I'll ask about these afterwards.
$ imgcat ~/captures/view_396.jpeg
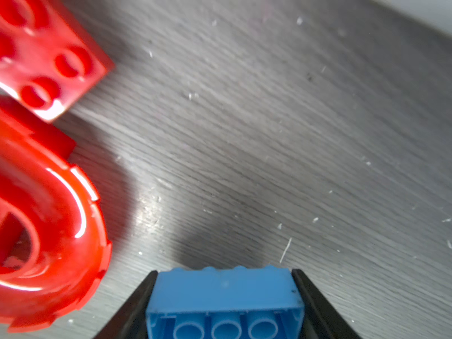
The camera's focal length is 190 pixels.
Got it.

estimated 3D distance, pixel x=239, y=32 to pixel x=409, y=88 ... 9.1 cm
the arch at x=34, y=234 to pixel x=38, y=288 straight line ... 3.5 cm
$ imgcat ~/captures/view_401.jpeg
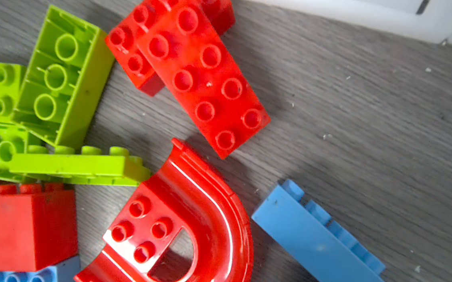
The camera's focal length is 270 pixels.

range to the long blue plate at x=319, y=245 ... 11.4 cm
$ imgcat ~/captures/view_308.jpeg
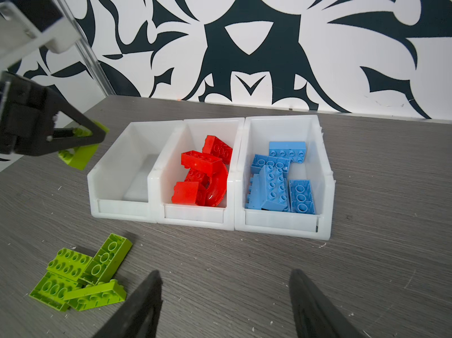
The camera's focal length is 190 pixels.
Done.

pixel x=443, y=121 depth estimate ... 39.5 cm
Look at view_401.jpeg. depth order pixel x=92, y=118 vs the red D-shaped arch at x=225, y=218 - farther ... pixel x=92, y=118
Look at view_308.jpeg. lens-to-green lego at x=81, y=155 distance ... 25.6 cm
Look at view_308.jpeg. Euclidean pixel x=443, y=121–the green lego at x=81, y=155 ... 67.0 cm
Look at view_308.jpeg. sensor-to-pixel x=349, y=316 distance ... 20.5 cm
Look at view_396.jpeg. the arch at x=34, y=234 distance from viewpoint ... 8.2 cm
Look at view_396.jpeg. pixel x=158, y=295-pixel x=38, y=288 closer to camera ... pixel x=158, y=295
